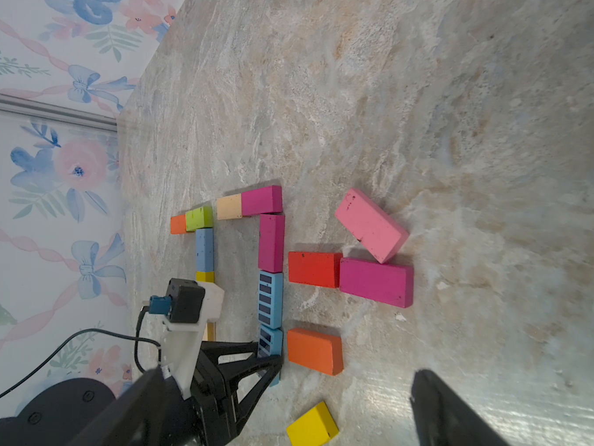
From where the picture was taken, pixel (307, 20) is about 0.320 m away.
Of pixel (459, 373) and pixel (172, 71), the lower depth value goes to pixel (459, 373).
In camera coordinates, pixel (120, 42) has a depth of 0.624 m.
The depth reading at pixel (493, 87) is 0.200 m.
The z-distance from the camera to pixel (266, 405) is 0.365 m.
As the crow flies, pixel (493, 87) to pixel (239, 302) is 0.350 m.
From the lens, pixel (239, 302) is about 0.406 m away.
